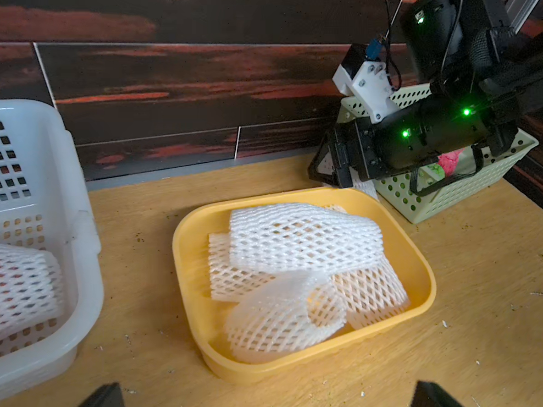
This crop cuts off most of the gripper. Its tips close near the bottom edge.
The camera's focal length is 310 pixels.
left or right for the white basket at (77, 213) left
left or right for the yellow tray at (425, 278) right
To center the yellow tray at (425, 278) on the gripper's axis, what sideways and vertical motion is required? right 16.3 centimetres and down 9.6 centimetres
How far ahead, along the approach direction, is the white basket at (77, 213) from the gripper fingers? 14.5 centimetres
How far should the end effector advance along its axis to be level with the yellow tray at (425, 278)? 19.0 centimetres
